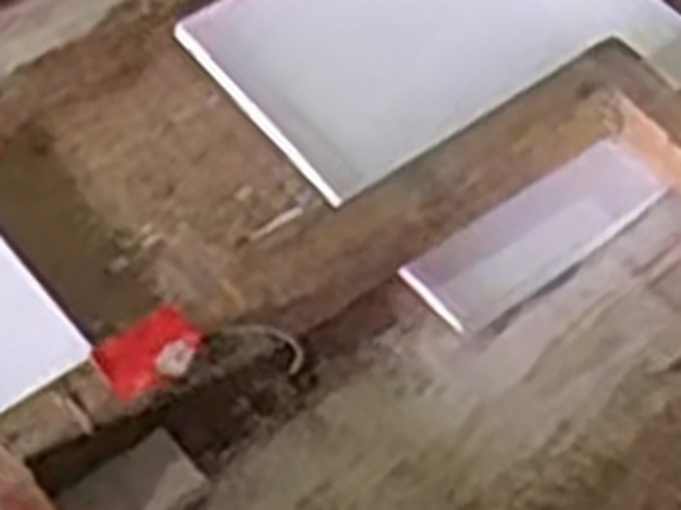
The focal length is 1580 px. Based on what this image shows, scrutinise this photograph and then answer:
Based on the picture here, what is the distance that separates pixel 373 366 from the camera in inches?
30.77

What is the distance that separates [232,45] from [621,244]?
0.811 ft

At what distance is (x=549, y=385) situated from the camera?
76.1 cm

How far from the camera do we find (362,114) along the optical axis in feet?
2.851

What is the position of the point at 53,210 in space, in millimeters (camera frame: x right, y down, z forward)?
(-155, -24, 869)

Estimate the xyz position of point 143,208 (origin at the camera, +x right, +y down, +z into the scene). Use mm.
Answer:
(-106, -25, 865)

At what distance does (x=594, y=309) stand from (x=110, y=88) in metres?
0.318

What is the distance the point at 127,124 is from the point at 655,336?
326 millimetres

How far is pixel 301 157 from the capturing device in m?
0.862

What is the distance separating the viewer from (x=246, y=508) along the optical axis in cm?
74.3

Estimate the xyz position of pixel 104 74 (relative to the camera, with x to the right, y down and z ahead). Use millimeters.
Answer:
(-136, -105, 928)

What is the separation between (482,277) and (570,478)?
0.386 ft

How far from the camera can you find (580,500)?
2.367 feet

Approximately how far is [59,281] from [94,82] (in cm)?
14.1

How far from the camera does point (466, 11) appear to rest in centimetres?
90.6

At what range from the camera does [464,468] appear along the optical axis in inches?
29.24

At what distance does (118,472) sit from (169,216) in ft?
0.556

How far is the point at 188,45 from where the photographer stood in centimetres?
91.2
